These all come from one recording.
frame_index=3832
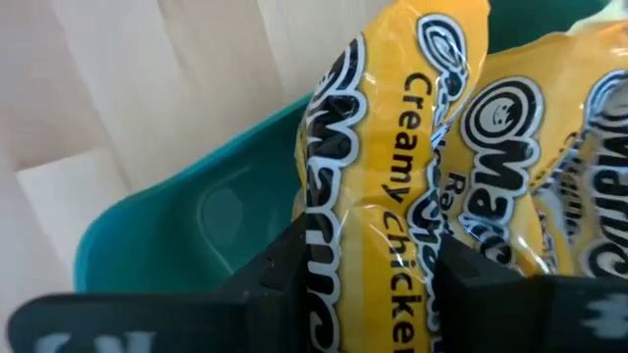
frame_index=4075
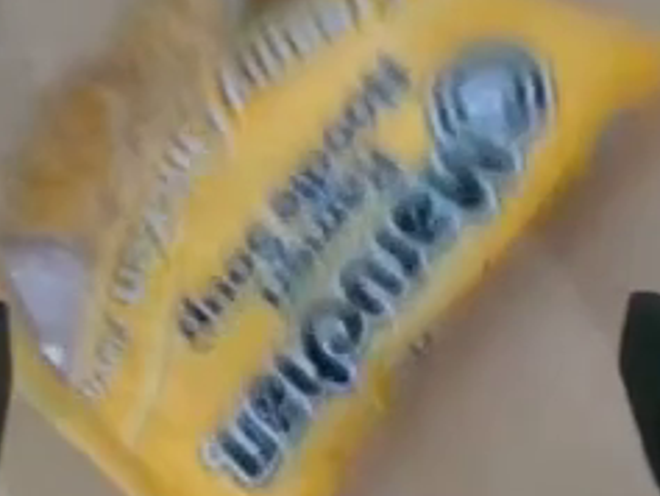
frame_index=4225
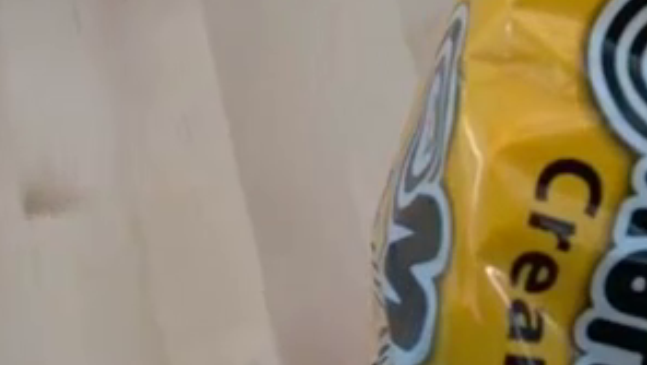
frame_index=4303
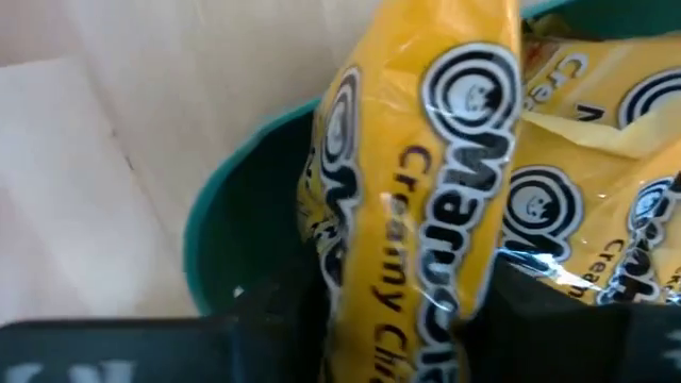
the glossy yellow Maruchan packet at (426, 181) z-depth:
6.4 centimeters
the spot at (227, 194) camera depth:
15.6 centimeters
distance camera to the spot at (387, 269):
6.6 centimeters
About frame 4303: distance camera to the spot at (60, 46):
12.1 centimeters
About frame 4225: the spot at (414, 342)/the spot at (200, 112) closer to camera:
the spot at (414, 342)
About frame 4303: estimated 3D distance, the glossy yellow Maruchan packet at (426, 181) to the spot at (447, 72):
2.0 centimeters
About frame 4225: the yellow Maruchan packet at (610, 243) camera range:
6.1 centimeters
